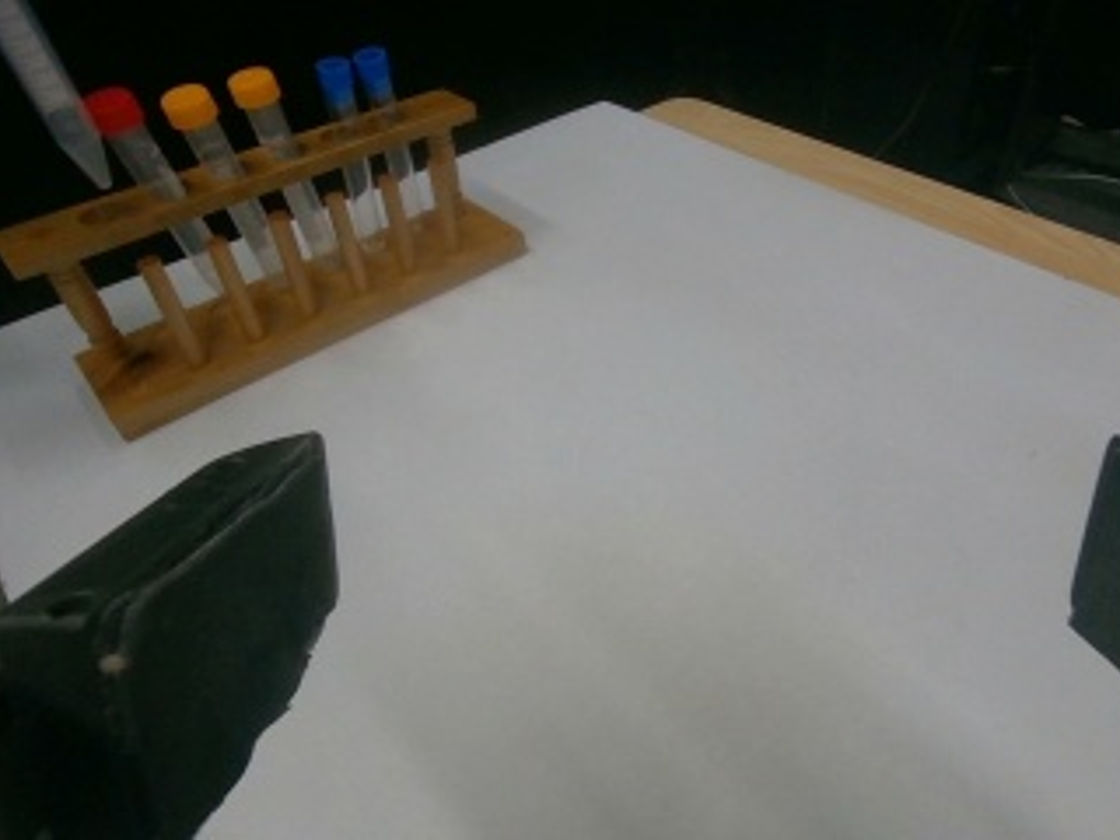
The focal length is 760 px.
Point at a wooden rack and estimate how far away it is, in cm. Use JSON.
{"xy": [159, 369], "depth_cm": 37.5}
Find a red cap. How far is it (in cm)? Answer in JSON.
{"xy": [113, 106], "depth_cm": 32.1}
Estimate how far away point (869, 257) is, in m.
0.453
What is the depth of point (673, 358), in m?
0.391
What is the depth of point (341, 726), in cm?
25.4
